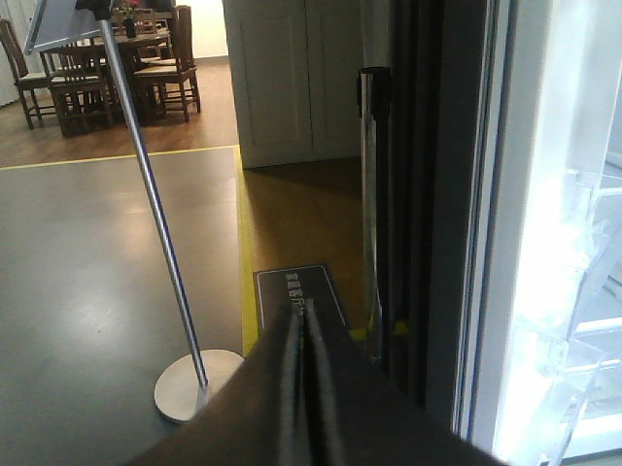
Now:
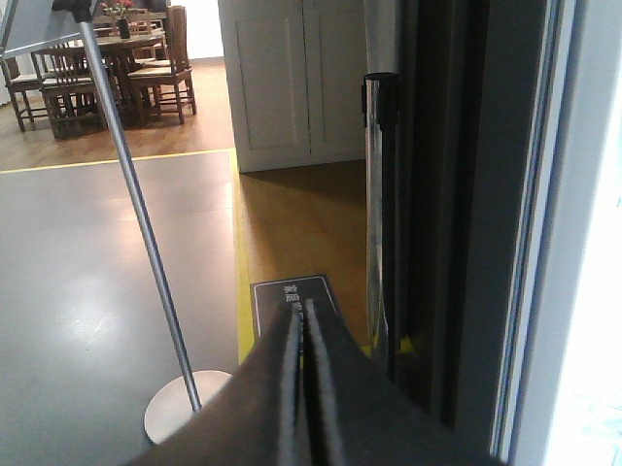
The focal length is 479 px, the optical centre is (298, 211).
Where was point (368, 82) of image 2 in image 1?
[363, 75]
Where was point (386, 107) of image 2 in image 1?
[379, 98]
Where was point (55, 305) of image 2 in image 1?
[68, 291]
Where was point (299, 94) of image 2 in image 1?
[301, 92]
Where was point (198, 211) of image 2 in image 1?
[203, 204]
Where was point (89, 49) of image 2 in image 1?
[108, 46]
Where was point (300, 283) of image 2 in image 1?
[301, 272]
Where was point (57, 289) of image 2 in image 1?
[69, 277]
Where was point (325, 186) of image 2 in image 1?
[326, 181]
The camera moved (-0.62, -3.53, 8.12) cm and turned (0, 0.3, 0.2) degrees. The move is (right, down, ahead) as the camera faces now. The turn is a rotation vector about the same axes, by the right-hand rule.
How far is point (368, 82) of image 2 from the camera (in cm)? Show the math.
Same point in image 1: (363, 75)
Lens distortion: small
Corrected for the turn = (363, 75) rotated by (0, -0.3, -0.2) degrees = (360, 75)
Parallax in x = 360 - 368 = -8 px, too small to triangulate
Depth ≈ 91.0 cm
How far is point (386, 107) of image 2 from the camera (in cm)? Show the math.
Same point in image 1: (379, 98)
Lens distortion: small
Corrected for the turn = (379, 98) rotated by (0, -0.3, -0.2) degrees = (376, 98)
Parallax in x = 376 - 386 = -10 px
Pixels from centre = 376 - 298 = 78 px
Depth = (focal length · move right - pixels from centre · move ahead) / parallax = (479 · (-0.62) - 78 · 8.12) / (-10) = (-296.98 - 633.36) / (-10) = -930.34 / (-10) = 93.0 cm
